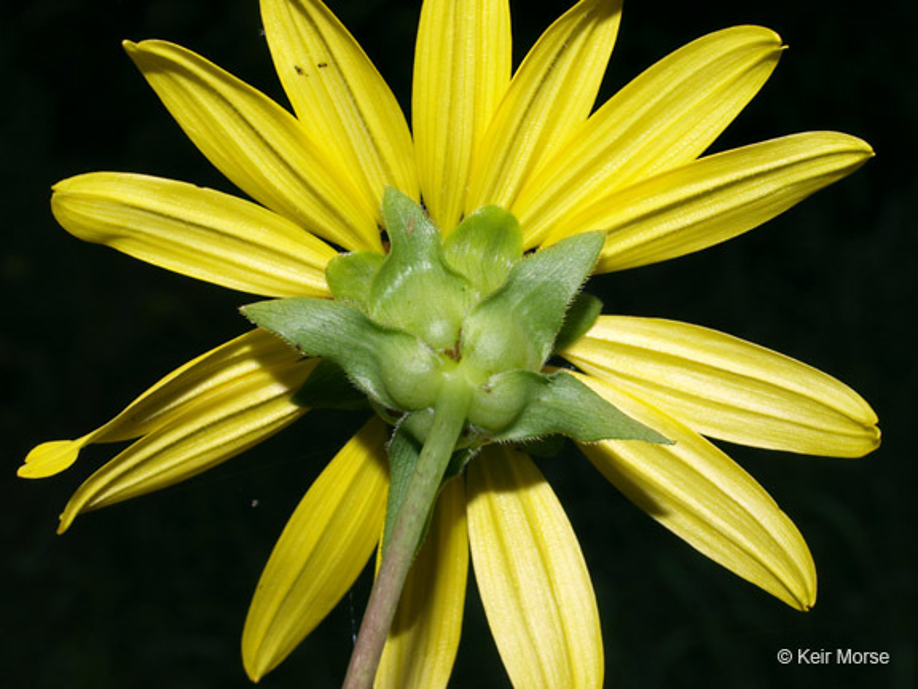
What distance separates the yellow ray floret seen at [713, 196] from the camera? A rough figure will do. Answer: It's roughly 13 centimeters from the lens.
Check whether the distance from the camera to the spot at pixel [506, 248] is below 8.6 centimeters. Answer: No.
